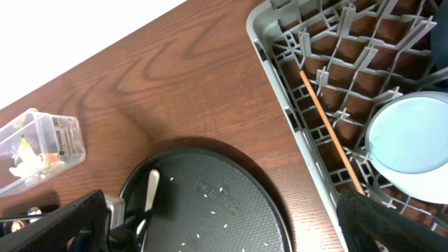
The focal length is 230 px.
Question: What's the along-axis gap between the gripper tips and the white bowl at (407, 134) in centimetres? Reply in plain English.
Answer: 13.4 centimeters.

Question: Horizontal alignment with the white bowl at (407, 134) requires moving which way, left or right? Reply in plain English.
Answer: I'd say right.

